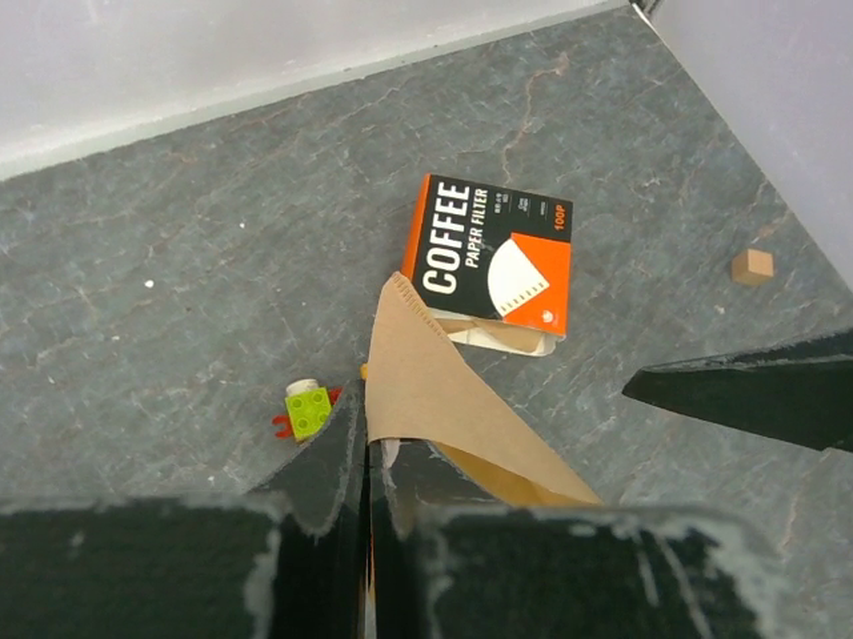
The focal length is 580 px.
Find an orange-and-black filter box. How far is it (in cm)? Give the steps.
Position in the image: (487, 260)
Edge pixels: (410, 235), (569, 269)
Size in the image = √((569 - 410)² + (269 - 235)²) = 163 px
True size ≈ 13.7 cm
Distance = focal length × true size / size in the image = 580 × 13.7 / 163 = 48.7 cm
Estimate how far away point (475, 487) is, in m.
0.08
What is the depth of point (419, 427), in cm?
11.5
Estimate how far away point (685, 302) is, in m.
0.56
